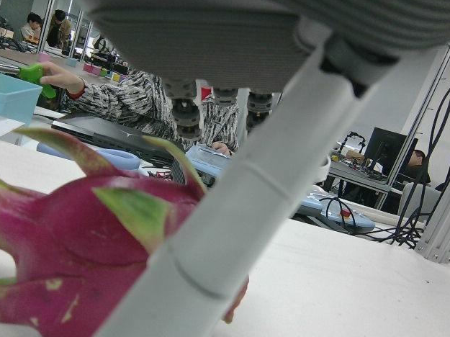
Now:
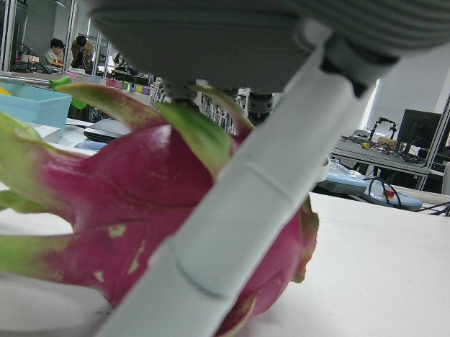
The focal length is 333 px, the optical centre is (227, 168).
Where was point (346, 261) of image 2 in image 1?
[285, 291]
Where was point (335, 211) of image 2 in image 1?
[287, 235]
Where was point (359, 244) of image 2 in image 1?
[301, 273]
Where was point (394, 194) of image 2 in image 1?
[349, 214]
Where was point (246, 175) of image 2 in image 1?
moved
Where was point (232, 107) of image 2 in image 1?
moved
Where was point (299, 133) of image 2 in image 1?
moved
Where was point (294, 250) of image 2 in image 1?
hidden
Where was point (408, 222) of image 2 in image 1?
[353, 249]
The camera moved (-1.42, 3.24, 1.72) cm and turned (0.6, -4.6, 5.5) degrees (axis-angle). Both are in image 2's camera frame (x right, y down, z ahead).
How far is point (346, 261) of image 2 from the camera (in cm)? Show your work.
In image 1: (285, 291)
Lens distortion: small
With the camera's turn undone = (285, 291) rotated by (-0.6, 4.6, -5.5) degrees = (325, 290)
Disparity in y = 290 - 261 = 29 px
Pixels from centre = 290 - 168 = 122 px
Depth = (focal length * move down - pixels from centre * move ahead) / disparity = (333 * 3.24 - 122 * 1.72) / 29 = (1078.92 - 209.84) / 29 = 869.08 / 29 = 30.0 cm
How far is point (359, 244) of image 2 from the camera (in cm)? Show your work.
In image 1: (301, 273)
Lens distortion: small
With the camera's turn undone = (301, 273) rotated by (-0.6, 4.6, -5.5) degrees = (340, 270)
Disparity in y = 270 - 244 = 26 px
Pixels from centre = 270 - 168 = 102 px
Depth = (focal length * move down - pixels from centre * move ahead) / disparity = (333 * 3.24 - 102 * 1.72) / 26 = (1078.92 - 175.44) / 26 = 903.48 / 26 = 34.7 cm
